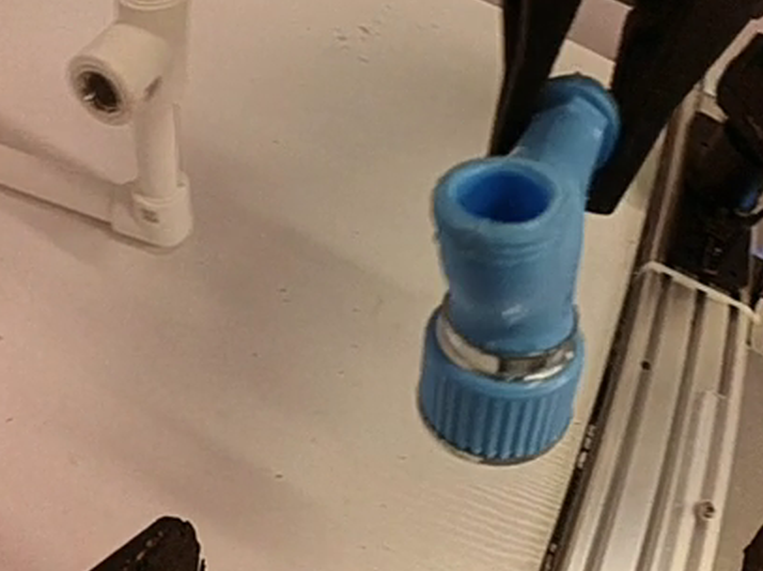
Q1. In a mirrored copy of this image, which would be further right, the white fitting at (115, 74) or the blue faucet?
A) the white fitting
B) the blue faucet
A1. A)

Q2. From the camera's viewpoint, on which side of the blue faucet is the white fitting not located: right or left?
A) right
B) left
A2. A)

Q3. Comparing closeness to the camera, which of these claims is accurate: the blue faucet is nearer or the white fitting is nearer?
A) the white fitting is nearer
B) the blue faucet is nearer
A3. B)

